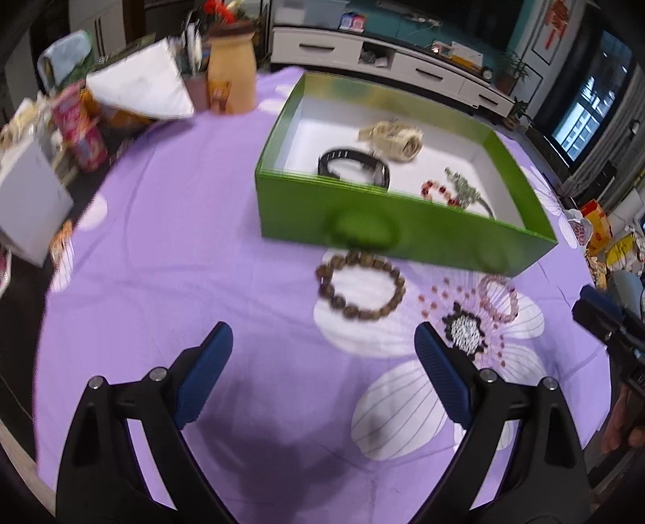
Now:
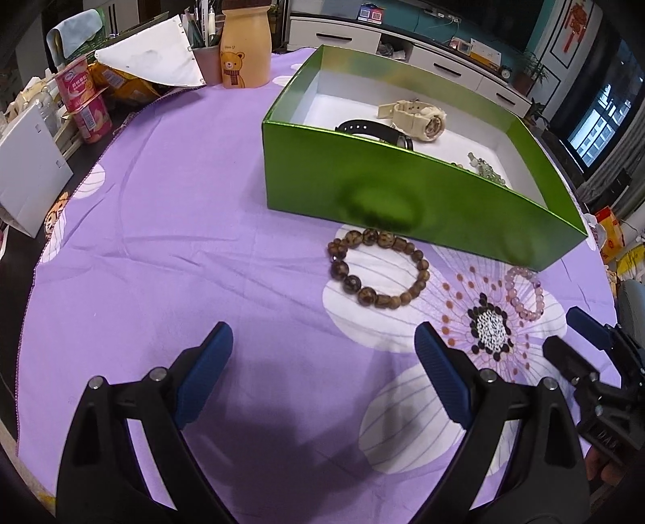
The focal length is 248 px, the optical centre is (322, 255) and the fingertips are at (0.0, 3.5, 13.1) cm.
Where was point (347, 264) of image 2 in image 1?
[333, 285]
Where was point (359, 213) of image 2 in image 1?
[342, 238]
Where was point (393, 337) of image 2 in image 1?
[375, 345]
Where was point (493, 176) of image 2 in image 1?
[467, 191]
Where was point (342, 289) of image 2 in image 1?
[330, 306]
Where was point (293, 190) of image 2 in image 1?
[283, 222]
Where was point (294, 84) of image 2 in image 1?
[280, 124]
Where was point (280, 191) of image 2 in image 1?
[272, 223]
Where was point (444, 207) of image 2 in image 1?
[416, 231]
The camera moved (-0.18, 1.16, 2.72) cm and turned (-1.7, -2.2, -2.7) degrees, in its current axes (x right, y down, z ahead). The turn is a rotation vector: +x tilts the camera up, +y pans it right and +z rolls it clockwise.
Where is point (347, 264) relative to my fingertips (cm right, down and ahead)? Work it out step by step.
Same point in image 1: (333, 285)
Lens distortion: small
With the camera's turn undone = (333, 285) rotated by (1.7, 2.2, 2.7) degrees = (341, 278)
Parallax in y = 278 - 264 = 14 px
Pixels from centre = 278 - 255 = 23 px
Depth = (focal length * move down - pixels from centre * move ahead) / parallax = (248 * 1.16 - 23 * 2.72) / 14 = (287.68 - 62.56) / 14 = 225.12 / 14 = 16.1 cm
Right of the camera = (x - centre x) * depth / focal length = (347 - 322) * 16.1 / 248 = 1.6 cm
Down from the camera = (y - centre y) * depth / focal length = (264 - 255) * 16.1 / 248 = 0.6 cm
Offset = (right, down, depth) - fingertips = (1.6, 0.6, 16.1) - (0.0, 3.5, 13.1) = (1.6, -2.9, 3.0) cm
Between the fingers? no
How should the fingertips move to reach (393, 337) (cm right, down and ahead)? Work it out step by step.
Same point in image 1: (375, 345)
Lens distortion: too large to triangulate
Depth by eye: about 14.2 cm
Right of the camera: about 4.3 cm
Down from the camera: about 5.1 cm
Offset = (right, down, depth) - fingertips = (4.3, 5.1, 14.2) - (0.0, 3.5, 13.1) = (4.3, 1.6, 1.1) cm
Between the fingers? maybe
